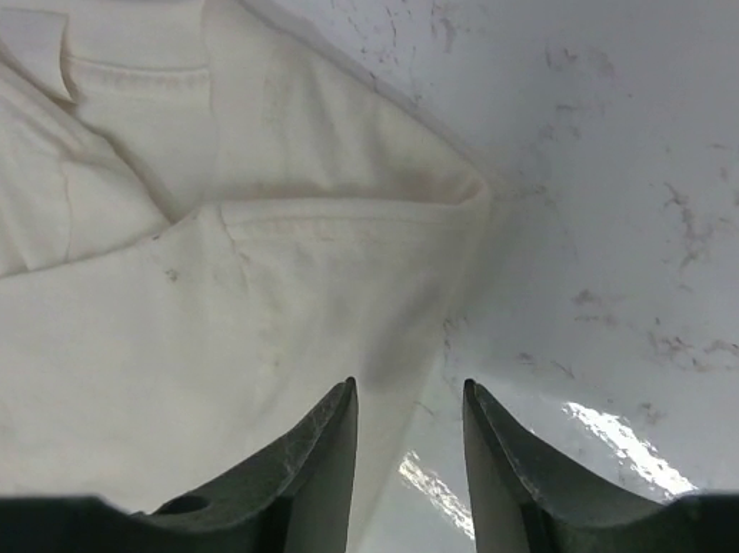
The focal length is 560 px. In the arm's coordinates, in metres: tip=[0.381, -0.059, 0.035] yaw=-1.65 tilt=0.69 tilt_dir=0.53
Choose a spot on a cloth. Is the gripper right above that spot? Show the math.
Cloth: at (140, 349)
Where the gripper would land: (439, 368)
Error right in the picture: about -0.122 m
Error up in the picture: about -0.011 m (measured parallel to the ground, though from here the point appears above the landing spot)
Picture right, in the arm's axes = (cos(yaw), sin(yaw)) = (cos(-1.65), sin(-1.65)) = (-0.079, -0.997)
Picture up, in the arm's axes = (-sin(yaw), cos(yaw)) = (0.997, -0.079)
Move = error right * picture right + error up * picture up = -0.122 * (-0.079, -0.997) + (-0.011) * (0.997, -0.079) = (-0.001, 0.123) m
New position = tip + move = (0.381, -0.059) + (-0.001, 0.123) = (0.380, 0.064) m
Distance to move = sqrt((-0.001)^2 + 0.123^2) = 0.123 m
Lined up (within 0.02 m)? 0.123 >= 0.02, so no
